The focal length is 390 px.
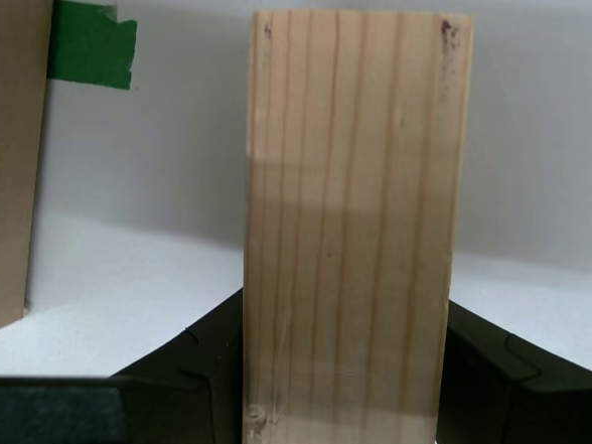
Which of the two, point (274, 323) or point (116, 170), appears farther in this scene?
point (116, 170)

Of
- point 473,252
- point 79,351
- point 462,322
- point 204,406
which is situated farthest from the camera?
point 79,351

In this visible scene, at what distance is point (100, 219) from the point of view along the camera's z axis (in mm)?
141

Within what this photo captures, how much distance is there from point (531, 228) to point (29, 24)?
0.17 meters

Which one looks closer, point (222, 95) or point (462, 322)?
point (462, 322)

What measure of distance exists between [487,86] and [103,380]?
128 millimetres

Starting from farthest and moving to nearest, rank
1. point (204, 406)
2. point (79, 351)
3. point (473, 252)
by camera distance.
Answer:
point (79, 351)
point (473, 252)
point (204, 406)

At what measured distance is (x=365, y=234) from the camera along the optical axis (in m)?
0.06

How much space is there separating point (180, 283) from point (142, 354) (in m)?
0.03

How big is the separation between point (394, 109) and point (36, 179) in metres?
0.14

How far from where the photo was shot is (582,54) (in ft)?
0.38

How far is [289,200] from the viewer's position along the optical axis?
6.2cm

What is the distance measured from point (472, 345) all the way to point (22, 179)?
14.3 cm

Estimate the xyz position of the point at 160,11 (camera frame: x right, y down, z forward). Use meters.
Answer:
(-0.044, -0.069, 0.129)

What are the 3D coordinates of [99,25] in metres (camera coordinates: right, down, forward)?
(-0.066, -0.065, 0.132)

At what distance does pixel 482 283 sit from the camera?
0.13 meters

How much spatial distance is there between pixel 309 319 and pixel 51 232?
122 millimetres

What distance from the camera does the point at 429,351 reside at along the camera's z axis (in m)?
0.06

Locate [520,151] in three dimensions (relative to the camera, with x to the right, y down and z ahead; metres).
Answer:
(0.070, -0.022, 0.122)

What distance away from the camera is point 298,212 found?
0.204 ft

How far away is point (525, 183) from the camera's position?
0.12 metres

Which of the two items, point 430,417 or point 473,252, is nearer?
point 430,417

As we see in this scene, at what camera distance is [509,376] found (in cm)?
5.9
